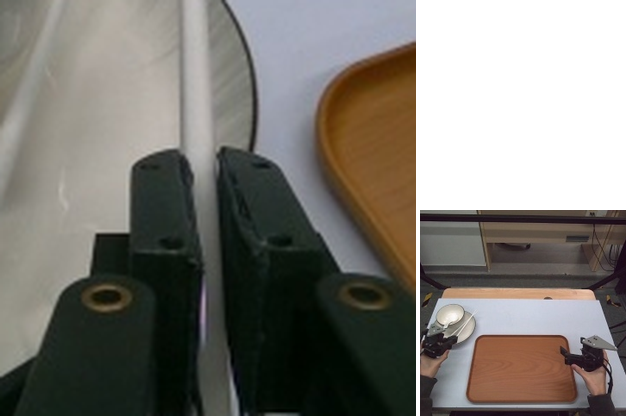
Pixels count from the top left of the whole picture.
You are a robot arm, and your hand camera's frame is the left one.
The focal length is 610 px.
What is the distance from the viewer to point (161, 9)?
0.198 meters

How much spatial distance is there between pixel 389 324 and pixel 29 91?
5.93 inches

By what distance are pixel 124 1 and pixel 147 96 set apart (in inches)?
1.51

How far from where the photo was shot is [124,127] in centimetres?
18.6

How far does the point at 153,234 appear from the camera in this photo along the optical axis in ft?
0.266

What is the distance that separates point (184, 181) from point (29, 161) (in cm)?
9.5

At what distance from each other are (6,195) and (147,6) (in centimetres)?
7.9

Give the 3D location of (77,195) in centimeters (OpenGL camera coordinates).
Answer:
(-3.8, 0.4, -17.4)

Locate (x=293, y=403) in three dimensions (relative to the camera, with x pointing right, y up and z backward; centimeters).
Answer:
(1.1, -2.5, -8.3)

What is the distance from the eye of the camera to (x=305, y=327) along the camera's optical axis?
0.262 ft

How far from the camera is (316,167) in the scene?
19.7cm

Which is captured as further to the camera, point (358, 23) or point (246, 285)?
point (358, 23)

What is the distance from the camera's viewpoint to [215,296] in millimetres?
95

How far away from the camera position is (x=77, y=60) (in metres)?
0.197

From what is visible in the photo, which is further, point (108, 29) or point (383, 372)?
point (108, 29)

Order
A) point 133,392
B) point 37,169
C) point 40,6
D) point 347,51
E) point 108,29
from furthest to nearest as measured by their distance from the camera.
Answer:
point 347,51, point 108,29, point 37,169, point 40,6, point 133,392

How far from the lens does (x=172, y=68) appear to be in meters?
0.193

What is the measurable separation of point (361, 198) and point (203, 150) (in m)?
0.077

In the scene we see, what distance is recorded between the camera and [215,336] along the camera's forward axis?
3.62 inches

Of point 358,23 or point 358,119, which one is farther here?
point 358,23

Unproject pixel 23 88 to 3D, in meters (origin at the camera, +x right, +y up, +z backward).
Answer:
(-0.059, 0.038, -0.189)

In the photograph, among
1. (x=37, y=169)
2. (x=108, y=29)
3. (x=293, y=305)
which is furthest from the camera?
(x=108, y=29)
